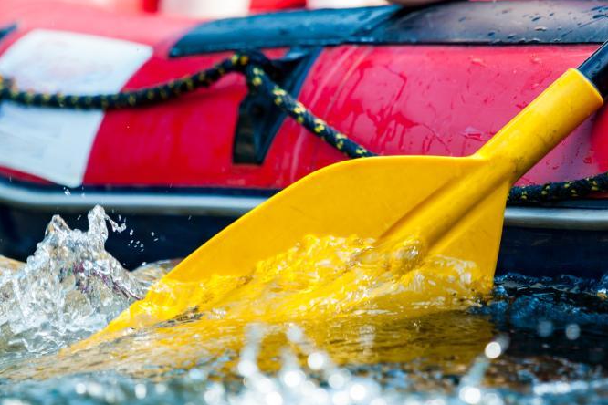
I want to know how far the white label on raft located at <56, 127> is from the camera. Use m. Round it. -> Close to 1.99 m.
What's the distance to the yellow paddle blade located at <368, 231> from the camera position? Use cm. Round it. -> Maybe 163 cm.
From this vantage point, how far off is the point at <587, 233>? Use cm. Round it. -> The point at <587, 233> sits about 160 cm away.
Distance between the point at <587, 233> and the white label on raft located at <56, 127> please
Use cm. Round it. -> Looks like 63 cm.
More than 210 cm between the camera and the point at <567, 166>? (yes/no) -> no
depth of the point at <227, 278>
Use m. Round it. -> About 1.63 m from the camera.
